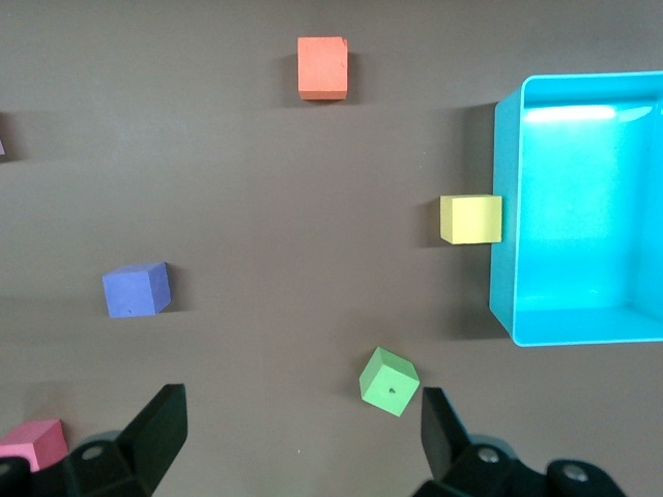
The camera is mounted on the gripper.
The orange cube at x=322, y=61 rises 62 mm from the table.
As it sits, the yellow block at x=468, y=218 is 62 mm tall.
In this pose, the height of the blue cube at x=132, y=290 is 62 mm.
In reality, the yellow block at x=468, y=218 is 77 mm wide.
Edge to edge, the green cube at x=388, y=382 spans 80 mm.
